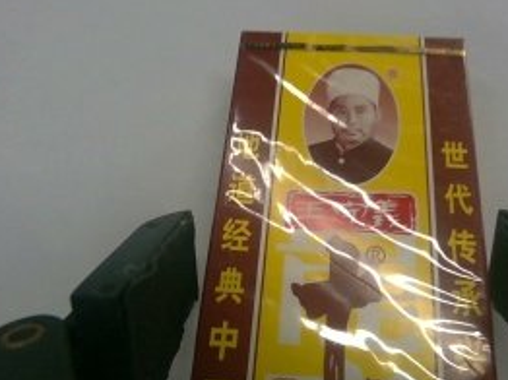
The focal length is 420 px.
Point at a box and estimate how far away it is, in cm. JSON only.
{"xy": [344, 357], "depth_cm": 7.6}
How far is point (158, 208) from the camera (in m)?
0.123
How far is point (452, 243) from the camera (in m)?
0.097
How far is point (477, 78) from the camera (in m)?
0.135
